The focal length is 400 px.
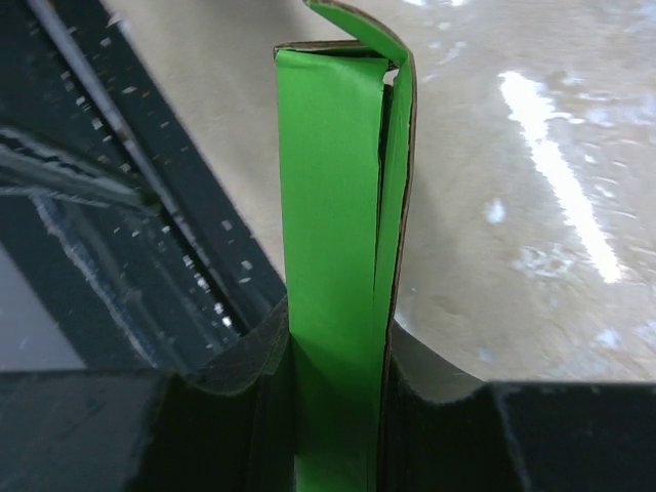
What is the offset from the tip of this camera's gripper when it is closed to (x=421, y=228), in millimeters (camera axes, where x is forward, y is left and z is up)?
(38, -41, 29)

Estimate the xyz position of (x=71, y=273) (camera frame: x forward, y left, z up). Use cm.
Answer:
(24.0, 15.9, -1.3)

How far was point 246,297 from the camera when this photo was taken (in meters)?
0.230

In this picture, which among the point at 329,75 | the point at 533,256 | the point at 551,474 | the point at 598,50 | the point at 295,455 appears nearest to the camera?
the point at 551,474

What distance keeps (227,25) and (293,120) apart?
0.137m

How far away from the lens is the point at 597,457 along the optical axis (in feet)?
0.096

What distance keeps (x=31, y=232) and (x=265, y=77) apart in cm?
17.3

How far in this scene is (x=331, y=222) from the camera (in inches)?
3.38

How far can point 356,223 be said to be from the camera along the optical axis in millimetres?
84

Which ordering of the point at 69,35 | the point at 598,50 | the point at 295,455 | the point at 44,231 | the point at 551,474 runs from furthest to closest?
the point at 44,231 > the point at 69,35 > the point at 598,50 > the point at 295,455 > the point at 551,474

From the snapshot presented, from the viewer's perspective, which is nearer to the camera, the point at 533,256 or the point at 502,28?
the point at 502,28

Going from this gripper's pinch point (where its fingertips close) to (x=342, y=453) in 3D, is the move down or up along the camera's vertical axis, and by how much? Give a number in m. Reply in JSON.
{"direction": "down", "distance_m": 0.034}

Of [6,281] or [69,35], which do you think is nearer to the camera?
[69,35]

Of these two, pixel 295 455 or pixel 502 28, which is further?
pixel 502 28

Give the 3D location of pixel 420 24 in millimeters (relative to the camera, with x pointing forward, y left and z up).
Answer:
(165, -35, 94)

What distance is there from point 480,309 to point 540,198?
57mm

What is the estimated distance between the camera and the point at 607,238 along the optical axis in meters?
0.169

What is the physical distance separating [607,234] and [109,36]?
0.835 feet

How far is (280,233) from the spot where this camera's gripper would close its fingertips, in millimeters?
69

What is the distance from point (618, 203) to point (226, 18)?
0.623ft

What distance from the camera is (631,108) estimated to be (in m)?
0.154

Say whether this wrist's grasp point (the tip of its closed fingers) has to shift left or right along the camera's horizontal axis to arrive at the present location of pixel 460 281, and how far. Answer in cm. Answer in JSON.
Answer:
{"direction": "right", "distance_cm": 6.0}

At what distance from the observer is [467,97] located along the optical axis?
168mm

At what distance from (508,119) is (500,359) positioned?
11.1 centimetres

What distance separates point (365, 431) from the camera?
0.098 metres

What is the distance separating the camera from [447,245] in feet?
0.613

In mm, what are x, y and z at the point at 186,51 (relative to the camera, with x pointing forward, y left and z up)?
(194, 73, 97)
